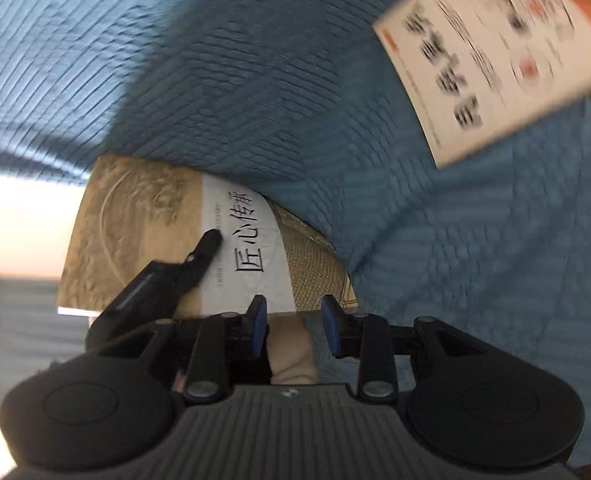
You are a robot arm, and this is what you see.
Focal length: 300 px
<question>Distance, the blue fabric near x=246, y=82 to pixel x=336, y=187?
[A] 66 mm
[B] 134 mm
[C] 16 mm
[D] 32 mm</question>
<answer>B</answer>
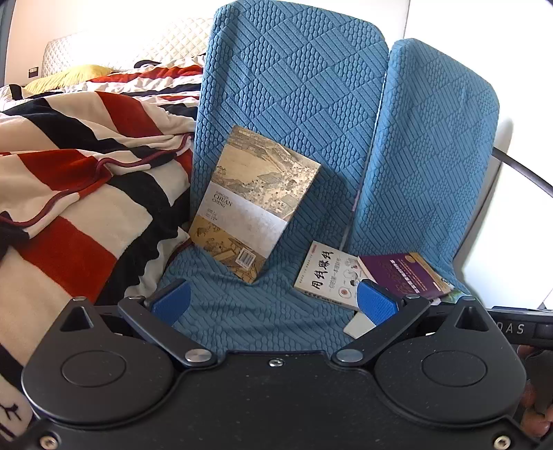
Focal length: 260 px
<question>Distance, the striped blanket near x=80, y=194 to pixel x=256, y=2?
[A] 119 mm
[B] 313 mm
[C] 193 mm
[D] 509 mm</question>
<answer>D</answer>
